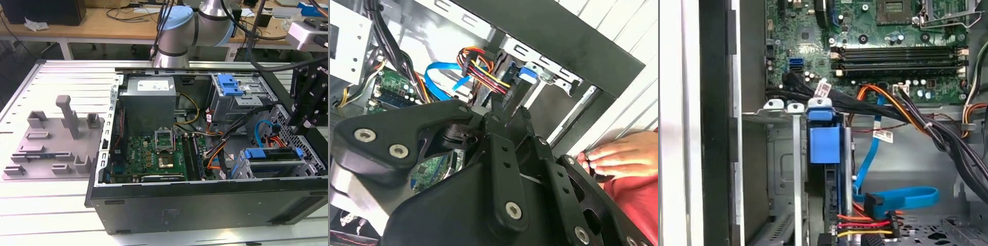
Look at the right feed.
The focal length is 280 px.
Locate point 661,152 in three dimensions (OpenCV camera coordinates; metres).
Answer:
(-0.220, 0.040, 0.382)

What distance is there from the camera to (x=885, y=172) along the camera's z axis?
1.183ft

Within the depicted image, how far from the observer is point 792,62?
1.152ft

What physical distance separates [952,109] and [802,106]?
0.23 metres

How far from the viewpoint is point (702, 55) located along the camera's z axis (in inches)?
7.86

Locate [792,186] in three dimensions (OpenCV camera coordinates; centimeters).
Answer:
(-4.1, 8.2, 36.1)

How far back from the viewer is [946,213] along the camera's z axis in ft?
1.15

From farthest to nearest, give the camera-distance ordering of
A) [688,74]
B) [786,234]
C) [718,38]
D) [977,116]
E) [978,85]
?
[688,74] → [978,85] → [977,116] → [786,234] → [718,38]

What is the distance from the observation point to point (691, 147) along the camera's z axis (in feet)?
1.25

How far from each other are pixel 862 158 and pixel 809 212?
16.4 centimetres

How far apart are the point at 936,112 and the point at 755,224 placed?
249mm

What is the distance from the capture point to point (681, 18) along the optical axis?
39.0 cm

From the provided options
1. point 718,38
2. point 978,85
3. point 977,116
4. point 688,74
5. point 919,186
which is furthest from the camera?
point 688,74

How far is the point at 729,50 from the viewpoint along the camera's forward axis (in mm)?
204

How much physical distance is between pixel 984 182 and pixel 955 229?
0.280ft

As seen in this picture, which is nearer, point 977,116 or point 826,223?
point 826,223

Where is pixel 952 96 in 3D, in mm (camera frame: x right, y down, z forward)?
(156, -32, 342)

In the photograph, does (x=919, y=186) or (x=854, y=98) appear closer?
(x=854, y=98)

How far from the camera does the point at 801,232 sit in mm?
210

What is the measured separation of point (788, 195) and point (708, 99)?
0.654ft

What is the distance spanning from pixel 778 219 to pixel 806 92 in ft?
0.49

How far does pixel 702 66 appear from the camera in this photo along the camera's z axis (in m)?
0.20

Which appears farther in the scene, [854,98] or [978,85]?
[978,85]
